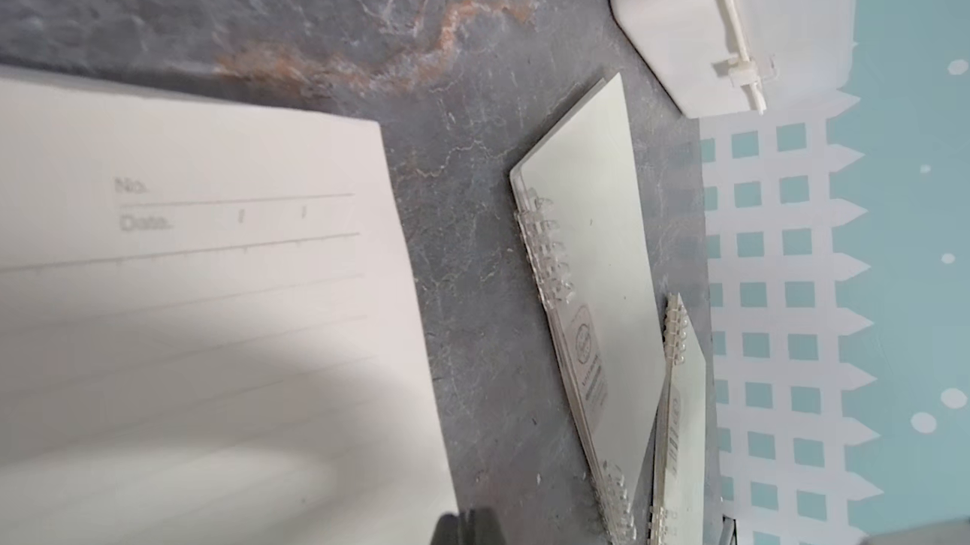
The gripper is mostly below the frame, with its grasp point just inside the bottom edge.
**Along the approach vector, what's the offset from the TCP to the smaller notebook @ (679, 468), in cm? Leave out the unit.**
21.4

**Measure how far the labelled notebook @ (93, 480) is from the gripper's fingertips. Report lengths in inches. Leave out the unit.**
2.5

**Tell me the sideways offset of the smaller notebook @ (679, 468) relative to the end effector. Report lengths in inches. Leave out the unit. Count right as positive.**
6.6

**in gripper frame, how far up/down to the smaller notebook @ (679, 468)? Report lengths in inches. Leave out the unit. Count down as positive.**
8.6

